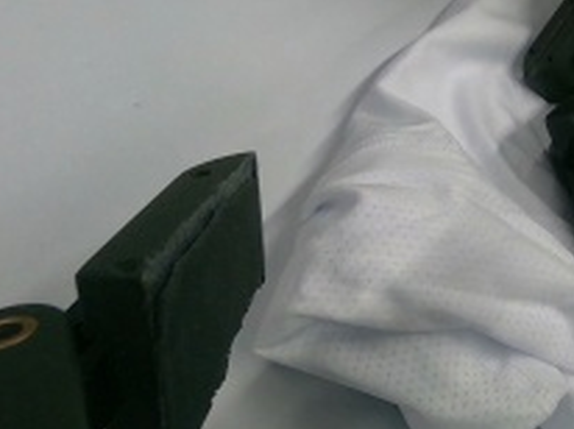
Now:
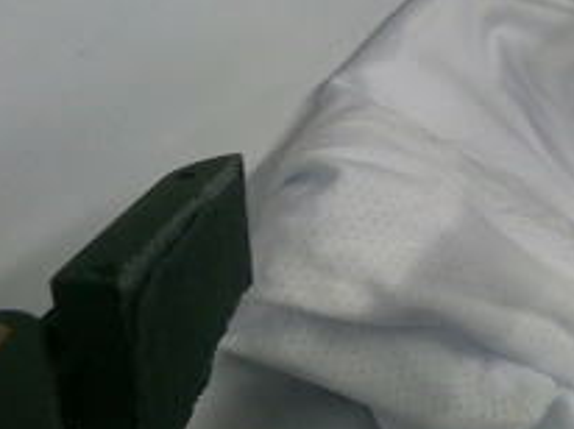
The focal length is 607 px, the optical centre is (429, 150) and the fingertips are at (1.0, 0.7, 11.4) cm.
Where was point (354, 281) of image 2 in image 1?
[377, 290]
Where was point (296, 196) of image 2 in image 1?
[324, 221]
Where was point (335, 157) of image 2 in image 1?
[356, 183]
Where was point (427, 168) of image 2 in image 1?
[440, 181]
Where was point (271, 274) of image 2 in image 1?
[304, 290]
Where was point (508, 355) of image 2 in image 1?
[521, 350]
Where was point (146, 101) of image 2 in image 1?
[192, 142]
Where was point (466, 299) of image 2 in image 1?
[478, 297]
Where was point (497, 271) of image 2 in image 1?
[506, 269]
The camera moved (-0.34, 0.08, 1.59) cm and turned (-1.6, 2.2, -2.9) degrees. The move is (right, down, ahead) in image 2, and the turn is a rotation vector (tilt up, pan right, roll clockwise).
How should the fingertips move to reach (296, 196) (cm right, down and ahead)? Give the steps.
Match in image 1: (324, 221)
Lens distortion: small
Without the rotation = (324, 221) rotated by (1.6, -2.2, 2.9) degrees = (297, 198)
Parallax in y = 198 - 196 = 2 px, too small to triangulate
Depth by eye ≈ 13.7 cm
Right of the camera = (x - centre x) * depth / focal length = (296 - 429) * 13.7 / 607 = -3.0 cm
Down from the camera = (y - centre y) * depth / focal length = (196 - 150) * 13.7 / 607 = 1.0 cm
From the fingertips = (right, down, depth) - fingertips = (-3.0, 1.0, 13.7) - (1.0, 0.7, 11.4) = (-4.0, 0.3, 2.3) cm
Would the fingertips close on that exact spot? no
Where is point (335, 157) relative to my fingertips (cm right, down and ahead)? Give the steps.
Match in image 1: (356, 183)
Lens distortion: small
Without the rotation = (356, 183) rotated by (1.6, -2.2, 2.9) degrees = (331, 162)
Parallax in y = 162 - 157 = 5 px, too small to triangulate
Depth by eye ≈ 14.1 cm
Right of the camera = (x - centre x) * depth / focal length = (335 - 429) * 14.1 / 607 = -2.2 cm
Down from the camera = (y - centre y) * depth / focal length = (157 - 150) * 14.1 / 607 = 0.2 cm
From the fingertips = (right, down, depth) - fingertips = (-2.2, 0.2, 14.1) - (1.0, 0.7, 11.4) = (-3.2, -0.5, 2.7) cm
Would the fingertips close on that exact spot? no
